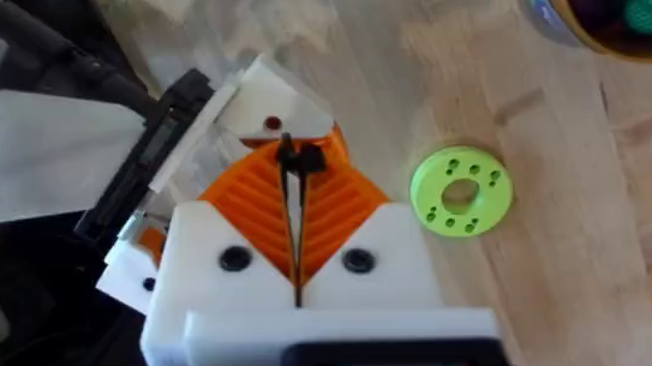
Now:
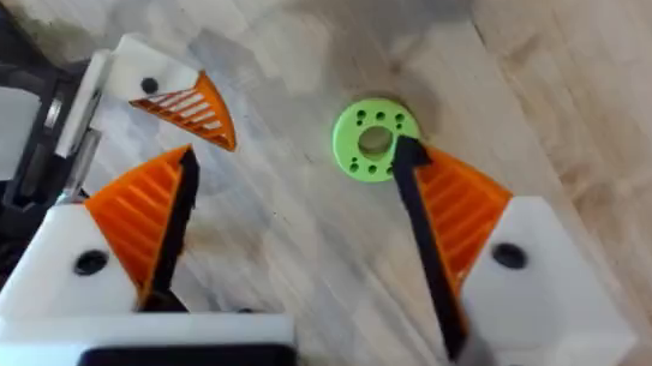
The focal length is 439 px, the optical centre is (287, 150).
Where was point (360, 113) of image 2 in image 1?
[453, 162]
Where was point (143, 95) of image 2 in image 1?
[264, 135]
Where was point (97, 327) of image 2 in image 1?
on the gripper
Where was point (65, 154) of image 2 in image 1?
[159, 188]
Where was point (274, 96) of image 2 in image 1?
[358, 124]
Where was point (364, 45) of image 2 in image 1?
[473, 87]
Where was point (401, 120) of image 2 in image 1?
[496, 178]
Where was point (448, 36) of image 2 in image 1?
[569, 96]
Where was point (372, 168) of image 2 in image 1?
[450, 221]
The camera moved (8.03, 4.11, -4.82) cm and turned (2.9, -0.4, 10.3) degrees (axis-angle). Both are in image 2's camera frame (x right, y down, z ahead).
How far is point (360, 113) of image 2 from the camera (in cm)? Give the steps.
Same point in image 1: (453, 162)
Lens distortion: small
Corrected for the turn = (453, 162) rotated by (-2.9, 0.4, -10.3) degrees = (458, 154)
Parallax in x = 458 − 360 = 98 px
Pixels from centre = 458 − 287 = 171 px
Depth = (focal length × move right − pixels from centre × move ahead) ÷ parallax = (439 × 8.03 − 171 × (-4.82)) ÷ 98 = (3525.17 − (-824.22)) ÷ 98 = 4349.39 ÷ 98 = 44.4 cm
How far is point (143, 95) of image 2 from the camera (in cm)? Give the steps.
Same point in image 1: (264, 135)
Lens distortion: small
Corrected for the turn = (264, 135) rotated by (-2.9, 0.4, -10.3) degrees = (267, 161)
Parallax in x = 267 − 143 = 124 px
Pixels from centre = 267 − 287 = -20 px
Depth = (focal length × move right − pixels from centre × move ahead) ÷ parallax = (439 × 8.03 − (-20) × (-4.82)) ÷ 124 = (3525.17 − 96.4) ÷ 124 = 3428.77 ÷ 124 = 27.7 cm
